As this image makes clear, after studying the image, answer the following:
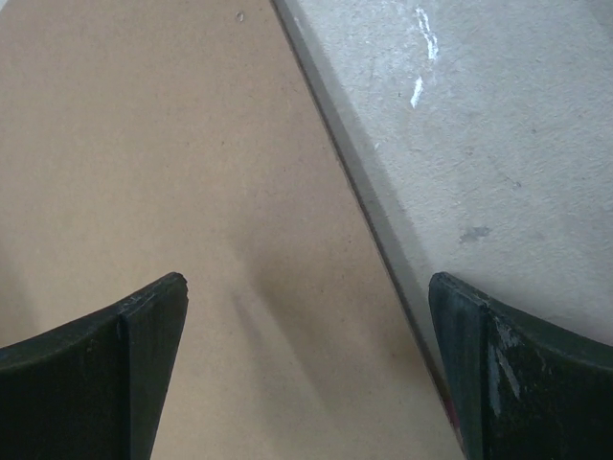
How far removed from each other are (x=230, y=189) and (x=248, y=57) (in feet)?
0.182

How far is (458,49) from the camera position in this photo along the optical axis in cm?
13.5

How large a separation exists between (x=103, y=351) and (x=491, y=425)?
0.091 m

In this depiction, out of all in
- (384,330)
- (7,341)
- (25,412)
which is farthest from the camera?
(7,341)

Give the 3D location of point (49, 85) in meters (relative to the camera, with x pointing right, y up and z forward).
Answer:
(-0.142, 0.079, 0.230)

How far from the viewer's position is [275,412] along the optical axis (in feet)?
0.648

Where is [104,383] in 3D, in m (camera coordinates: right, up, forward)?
(-0.044, -0.034, 0.090)

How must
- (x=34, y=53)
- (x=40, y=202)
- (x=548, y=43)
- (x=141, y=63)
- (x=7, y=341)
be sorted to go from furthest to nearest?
(x=7, y=341) > (x=40, y=202) > (x=34, y=53) > (x=141, y=63) > (x=548, y=43)

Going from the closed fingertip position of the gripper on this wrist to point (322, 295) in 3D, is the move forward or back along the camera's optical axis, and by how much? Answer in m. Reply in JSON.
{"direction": "forward", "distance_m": 0.025}

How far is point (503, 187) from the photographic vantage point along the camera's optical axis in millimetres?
136

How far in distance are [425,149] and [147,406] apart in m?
0.119

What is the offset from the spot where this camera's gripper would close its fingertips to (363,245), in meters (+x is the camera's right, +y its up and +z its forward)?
(0.022, 0.012, 0.013)

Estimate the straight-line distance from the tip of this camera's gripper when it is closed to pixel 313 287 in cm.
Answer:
2.8

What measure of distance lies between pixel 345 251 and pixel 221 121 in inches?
3.08

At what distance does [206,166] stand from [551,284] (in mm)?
146

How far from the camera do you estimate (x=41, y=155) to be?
0.245m

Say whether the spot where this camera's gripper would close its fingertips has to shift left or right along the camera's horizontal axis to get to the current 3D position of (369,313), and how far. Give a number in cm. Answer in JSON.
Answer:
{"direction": "right", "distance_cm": 2.5}

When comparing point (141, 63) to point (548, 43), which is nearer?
point (548, 43)

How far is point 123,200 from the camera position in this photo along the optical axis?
220mm

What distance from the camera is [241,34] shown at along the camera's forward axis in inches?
6.70

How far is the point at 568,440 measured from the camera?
2.70 inches

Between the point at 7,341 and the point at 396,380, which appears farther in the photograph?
the point at 7,341

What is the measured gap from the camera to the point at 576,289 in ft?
0.431

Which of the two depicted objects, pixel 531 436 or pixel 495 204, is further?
pixel 495 204

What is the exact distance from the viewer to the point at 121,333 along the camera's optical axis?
9.8cm

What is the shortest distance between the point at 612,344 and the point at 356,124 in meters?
0.113

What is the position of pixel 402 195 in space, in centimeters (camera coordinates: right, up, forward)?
(3.5, 1.3, 15.2)
